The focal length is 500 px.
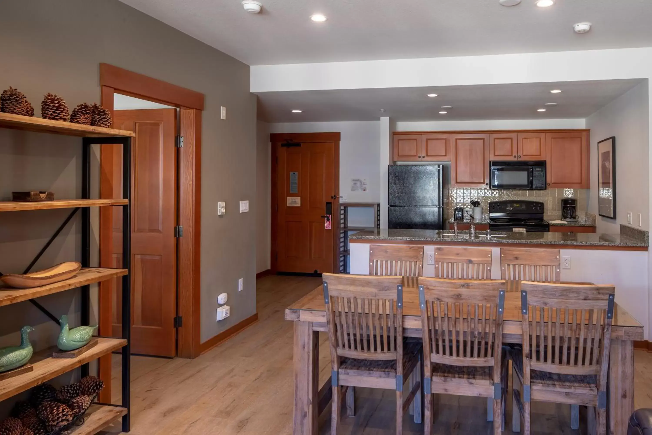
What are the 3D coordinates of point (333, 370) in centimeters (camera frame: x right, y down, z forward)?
(4, 77, 254)

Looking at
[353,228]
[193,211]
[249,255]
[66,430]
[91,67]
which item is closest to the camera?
[66,430]

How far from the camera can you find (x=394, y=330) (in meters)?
2.44

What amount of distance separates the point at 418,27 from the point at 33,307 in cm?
300

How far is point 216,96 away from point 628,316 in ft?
11.0

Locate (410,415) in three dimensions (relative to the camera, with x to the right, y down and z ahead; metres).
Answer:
(0.51, 1.19, 3.03)

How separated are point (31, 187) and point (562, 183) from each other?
5985mm

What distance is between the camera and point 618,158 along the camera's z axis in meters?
5.02

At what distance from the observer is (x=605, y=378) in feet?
7.49

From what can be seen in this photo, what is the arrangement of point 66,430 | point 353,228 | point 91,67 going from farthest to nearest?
1. point 353,228
2. point 91,67
3. point 66,430

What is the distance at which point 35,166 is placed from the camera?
2492 mm

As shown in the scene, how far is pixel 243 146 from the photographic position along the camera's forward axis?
4762mm

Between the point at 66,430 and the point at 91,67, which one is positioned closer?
the point at 66,430

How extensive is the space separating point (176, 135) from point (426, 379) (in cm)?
264

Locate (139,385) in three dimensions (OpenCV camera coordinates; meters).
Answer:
(-1.28, 1.15, 3.45)

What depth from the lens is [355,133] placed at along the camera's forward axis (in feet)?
23.8

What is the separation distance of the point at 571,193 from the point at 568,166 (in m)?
0.45

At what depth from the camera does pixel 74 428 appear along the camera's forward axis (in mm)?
2438

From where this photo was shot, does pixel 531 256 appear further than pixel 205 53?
No

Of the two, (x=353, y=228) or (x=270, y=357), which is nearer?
(x=270, y=357)

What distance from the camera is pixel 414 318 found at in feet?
8.00

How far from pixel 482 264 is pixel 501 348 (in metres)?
0.80
